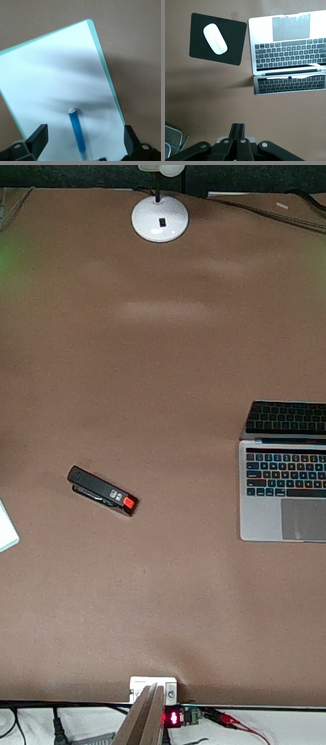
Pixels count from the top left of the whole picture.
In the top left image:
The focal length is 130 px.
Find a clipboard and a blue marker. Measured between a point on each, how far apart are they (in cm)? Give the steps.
Clipboard: pixel (51, 73), depth ≈ 25.1 cm
Blue marker: pixel (77, 135), depth ≈ 26.1 cm
Difference across the image ≈ 13.2 cm
Depth difference = 26.1 − 25.1 = 1.0 cm
Total distance = √(difference across the image² + depth difference²) = √(13.2² + 1.0²) = 13.2 cm
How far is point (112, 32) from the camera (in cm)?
23.4
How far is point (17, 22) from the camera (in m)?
0.234
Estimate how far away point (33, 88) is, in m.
0.258
